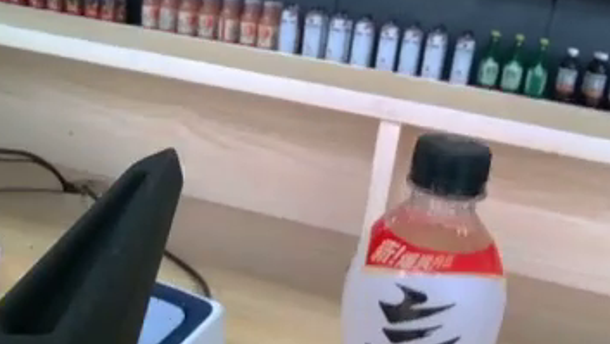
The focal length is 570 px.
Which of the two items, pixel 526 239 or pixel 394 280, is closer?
pixel 394 280

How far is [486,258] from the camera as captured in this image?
19.0 cm

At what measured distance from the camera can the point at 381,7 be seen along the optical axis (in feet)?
6.626

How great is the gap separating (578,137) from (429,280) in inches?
11.27

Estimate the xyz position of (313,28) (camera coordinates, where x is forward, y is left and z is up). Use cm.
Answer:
(195.4, -3.5, 49.0)

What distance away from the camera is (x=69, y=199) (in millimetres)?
610

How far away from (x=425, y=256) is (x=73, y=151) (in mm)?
586

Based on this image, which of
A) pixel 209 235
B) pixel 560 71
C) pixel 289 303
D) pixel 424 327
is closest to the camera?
pixel 424 327

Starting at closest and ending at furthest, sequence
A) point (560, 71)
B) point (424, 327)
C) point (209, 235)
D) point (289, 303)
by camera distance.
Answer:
point (424, 327)
point (289, 303)
point (209, 235)
point (560, 71)

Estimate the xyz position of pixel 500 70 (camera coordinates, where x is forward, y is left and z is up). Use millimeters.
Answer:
(1890, -674, 350)

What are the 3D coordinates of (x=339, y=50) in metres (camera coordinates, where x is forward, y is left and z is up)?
(1.946, -0.124, 0.414)

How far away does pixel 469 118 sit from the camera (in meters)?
0.428

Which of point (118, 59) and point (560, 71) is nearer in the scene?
point (118, 59)

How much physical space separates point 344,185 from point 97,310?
19.70 inches

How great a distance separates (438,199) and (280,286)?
31.9cm

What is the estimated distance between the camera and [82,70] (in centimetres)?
64.0

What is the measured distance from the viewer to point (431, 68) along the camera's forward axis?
1897 mm

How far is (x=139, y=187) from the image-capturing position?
0.108 meters

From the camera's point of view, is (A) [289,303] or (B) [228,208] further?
(B) [228,208]

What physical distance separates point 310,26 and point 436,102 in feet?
5.143

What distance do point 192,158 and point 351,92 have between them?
244 millimetres

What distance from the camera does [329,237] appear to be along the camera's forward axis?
57.8cm

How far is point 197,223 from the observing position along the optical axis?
58.3 centimetres
